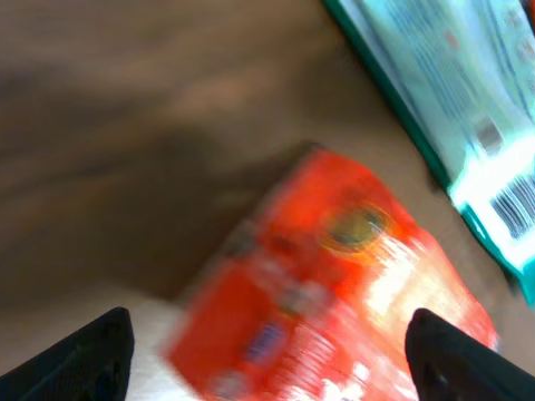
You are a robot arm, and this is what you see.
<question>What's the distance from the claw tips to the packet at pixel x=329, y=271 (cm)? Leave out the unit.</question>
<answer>4.4</answer>
